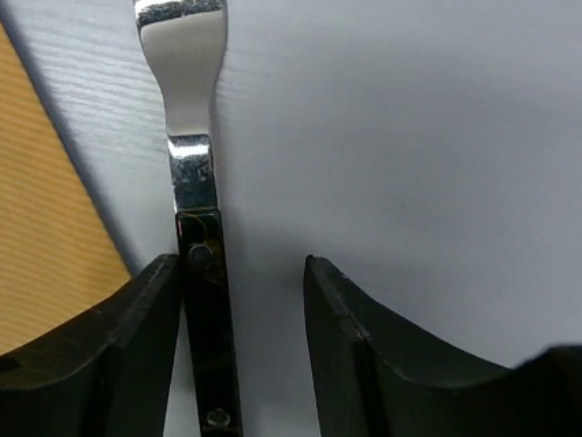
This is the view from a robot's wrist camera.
estimated depth of the fork at (x=178, y=44) ... 13.8 cm
the surface at (x=411, y=225) depth (from camera) ... 15.5 cm
the surface at (x=149, y=67) or the surface at (x=340, y=371) in front ... The surface at (x=340, y=371)
the surface at (x=344, y=160) distance to camera ... 15.0 cm
